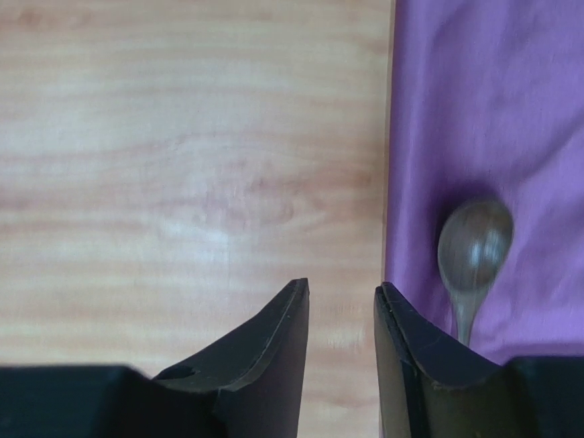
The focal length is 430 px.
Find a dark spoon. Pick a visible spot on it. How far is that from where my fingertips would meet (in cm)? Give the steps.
Where the fingertips would meet: pixel (339, 289), depth ~ 14.9 cm
Dark spoon: pixel (473, 246), depth ~ 18.8 cm
Ahead = object depth - fingertip depth = 18.8 - 14.9 = 3.9 cm
Right of the fingertips ~ 5.8 cm
Down from the fingertips ~ -1.4 cm
Total distance = sqrt(ahead**2 + right**2 + down**2) = sqrt(3.9**2 + 5.8**2 + (-1.4)**2) = 7.1 cm
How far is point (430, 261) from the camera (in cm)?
20.1
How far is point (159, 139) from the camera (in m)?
0.186
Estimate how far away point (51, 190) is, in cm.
19.6
